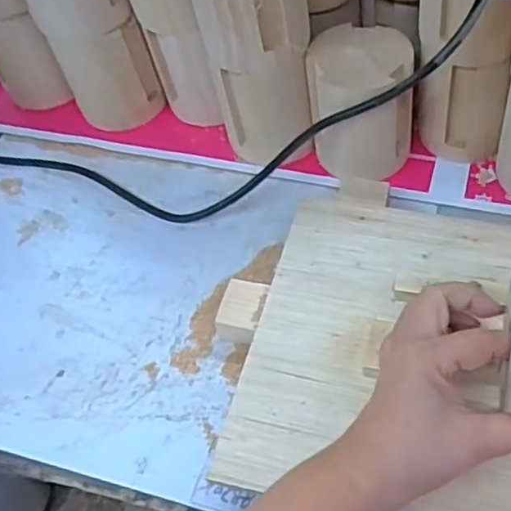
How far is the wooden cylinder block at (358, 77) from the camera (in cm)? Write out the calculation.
Edges: (359, 27), (359, 178)
Actual span ≈ 12.0 cm
Apparent span = 178 − 27 = 151 px
Focal length ≈ 650 px
Distance = focal length × actual span ÷ apparent span = 650 × 12.0 ÷ 151 = 51.7 cm
